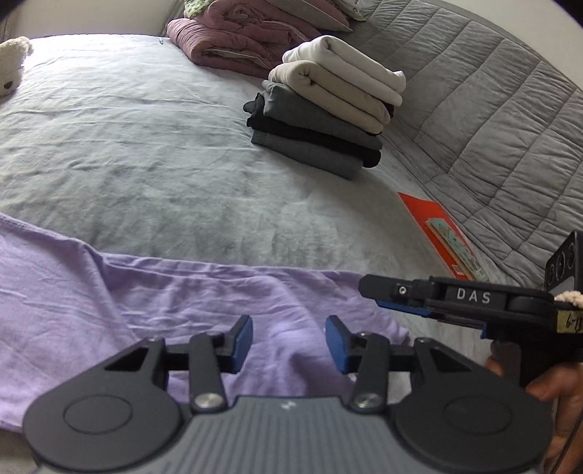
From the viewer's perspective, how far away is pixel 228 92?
546 millimetres

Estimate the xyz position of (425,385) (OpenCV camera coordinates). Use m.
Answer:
(0.038, 0.035, 0.062)

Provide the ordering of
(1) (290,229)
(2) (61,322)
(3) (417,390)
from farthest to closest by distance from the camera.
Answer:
1. (1) (290,229)
2. (2) (61,322)
3. (3) (417,390)

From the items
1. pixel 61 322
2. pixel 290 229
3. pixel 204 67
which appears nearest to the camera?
pixel 61 322

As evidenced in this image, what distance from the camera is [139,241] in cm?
19.1

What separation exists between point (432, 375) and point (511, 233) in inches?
25.91

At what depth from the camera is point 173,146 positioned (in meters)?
0.306

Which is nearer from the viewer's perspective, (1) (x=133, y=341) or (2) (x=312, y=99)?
(1) (x=133, y=341)

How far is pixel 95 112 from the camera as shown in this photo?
286 millimetres

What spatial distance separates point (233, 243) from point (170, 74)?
56.5 centimetres

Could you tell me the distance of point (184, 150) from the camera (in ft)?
1.023

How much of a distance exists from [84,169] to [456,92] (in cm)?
87.0

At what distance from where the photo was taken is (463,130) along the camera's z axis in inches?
22.17

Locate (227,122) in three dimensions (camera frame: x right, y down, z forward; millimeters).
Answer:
(-103, -231, 420)

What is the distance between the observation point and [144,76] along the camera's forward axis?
452 mm

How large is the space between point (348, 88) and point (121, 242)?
382 mm

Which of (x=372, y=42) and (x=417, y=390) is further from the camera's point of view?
(x=372, y=42)

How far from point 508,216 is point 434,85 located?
1.447ft

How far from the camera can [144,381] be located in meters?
0.063

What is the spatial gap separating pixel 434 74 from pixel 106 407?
0.958m

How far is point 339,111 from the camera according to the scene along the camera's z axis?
385 mm

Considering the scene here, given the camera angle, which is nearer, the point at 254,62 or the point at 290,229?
the point at 290,229

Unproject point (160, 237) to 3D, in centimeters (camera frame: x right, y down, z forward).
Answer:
(-10.3, -1.6, 20.3)
